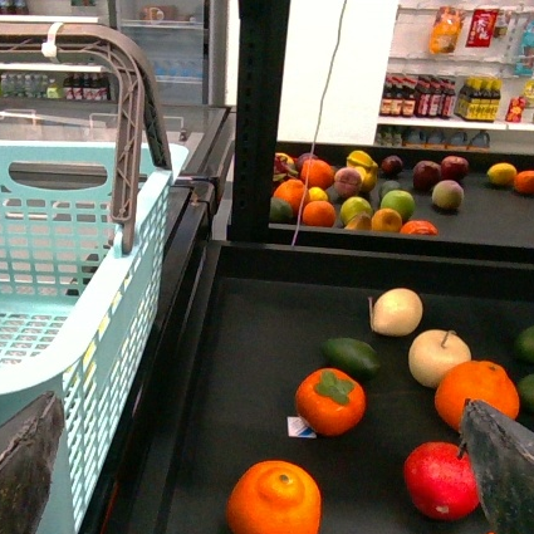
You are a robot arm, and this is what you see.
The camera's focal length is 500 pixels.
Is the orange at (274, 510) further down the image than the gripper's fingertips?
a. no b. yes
b
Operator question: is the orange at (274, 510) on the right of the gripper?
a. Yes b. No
a
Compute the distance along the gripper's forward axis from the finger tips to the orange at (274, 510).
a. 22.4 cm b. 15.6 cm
a
